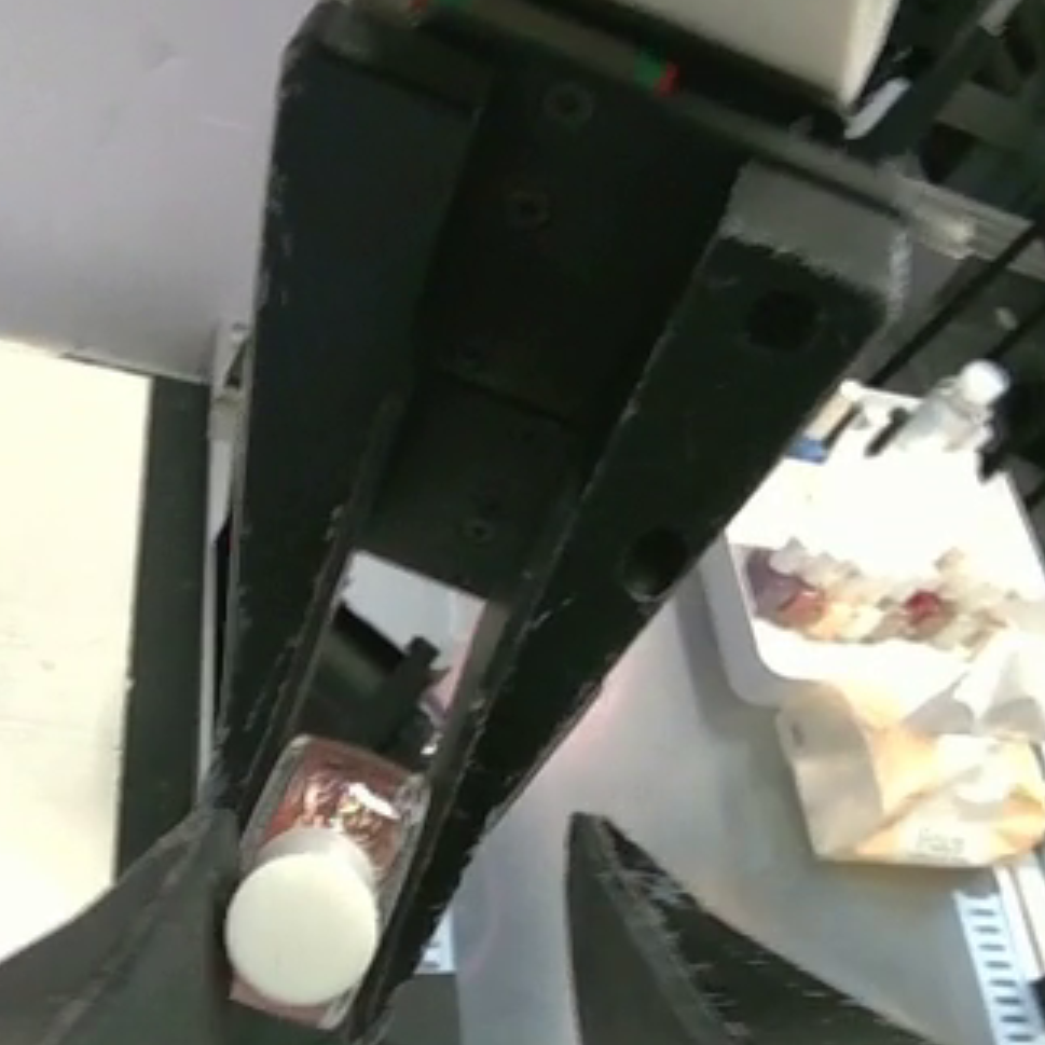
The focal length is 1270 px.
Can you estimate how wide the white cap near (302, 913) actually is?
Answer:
Approx. 1.6 cm
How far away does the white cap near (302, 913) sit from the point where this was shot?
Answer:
Approx. 13.4 cm
